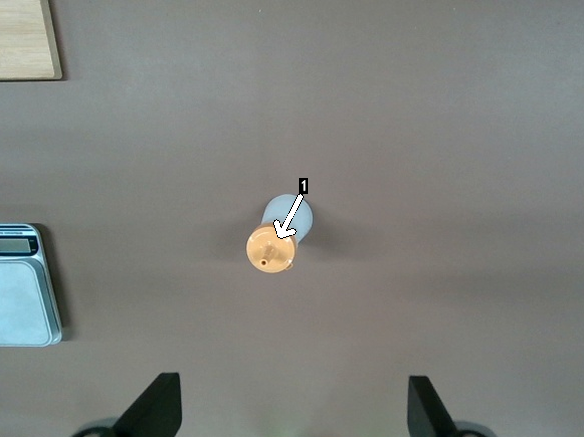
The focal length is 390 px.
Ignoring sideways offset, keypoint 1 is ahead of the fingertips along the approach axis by 25.7 cm.
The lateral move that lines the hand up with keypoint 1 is 3.2 cm left.
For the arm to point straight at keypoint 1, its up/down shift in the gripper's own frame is 3.8 cm up.
